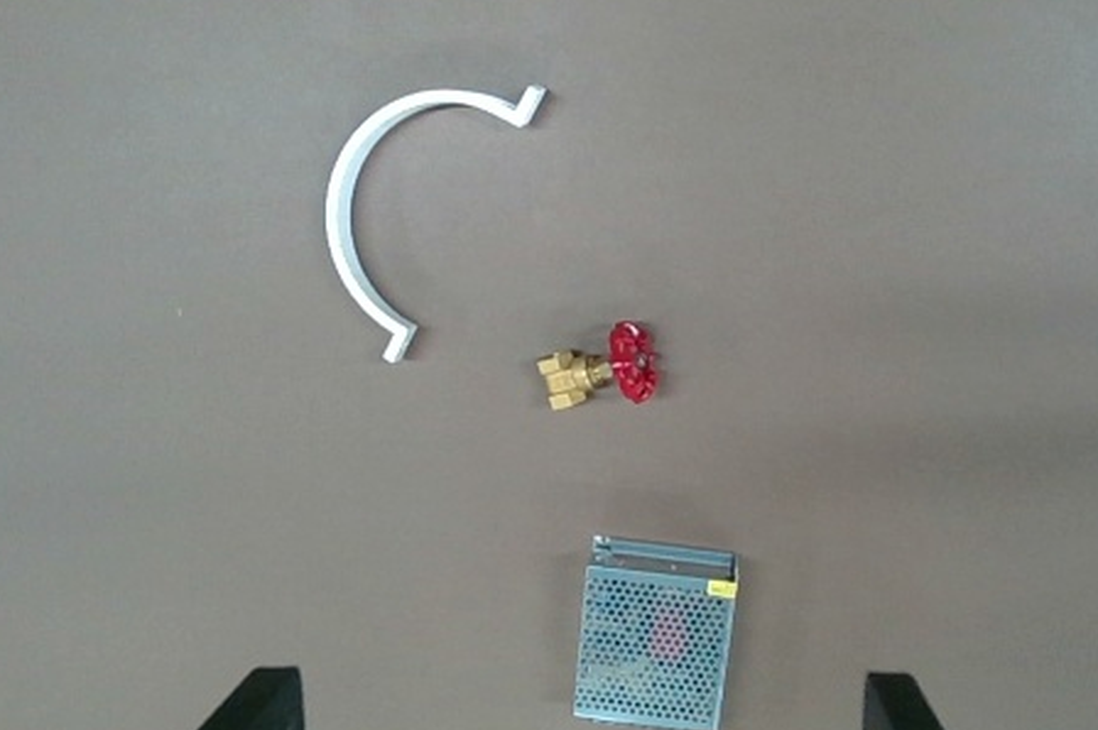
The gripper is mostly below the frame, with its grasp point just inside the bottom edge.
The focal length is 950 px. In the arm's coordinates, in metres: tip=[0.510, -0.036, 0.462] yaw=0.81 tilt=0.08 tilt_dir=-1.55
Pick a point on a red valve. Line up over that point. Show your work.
Red valve: pixel (631, 353)
Going straight down, the gripper lands at: (667, 357)
Gap right in the image ≈ -0.021 m
Gap up in the image ≈ 0.008 m
Image right, in the arm's axes = (cos(yaw), sin(yaw)) = (cos(0.81), sin(0.81)) = (0.689, 0.724)
Image up, in the arm's axes = (-sin(yaw), cos(yaw)) = (-0.724, 0.689)
Move = gap right × image right + gap up × image up = -0.021 × (0.689, 0.724) + 0.008 × (-0.724, 0.689) = (-0.020, -0.010) m
New position = tip + move = (0.510, -0.036) + (-0.020, -0.010) = (0.490, -0.046) m
Length of the move = √((-0.020)² + (-0.010)²) = 0.022 m
Lined up before the move (within 0.02 m)? 0.022 ≥ 0.02, so no
